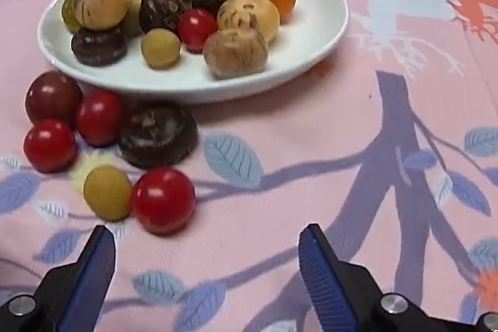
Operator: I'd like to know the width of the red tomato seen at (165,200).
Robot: My estimate is 30 mm.
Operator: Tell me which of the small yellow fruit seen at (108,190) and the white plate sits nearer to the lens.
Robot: the small yellow fruit
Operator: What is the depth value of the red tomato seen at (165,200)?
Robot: Around 165 mm.
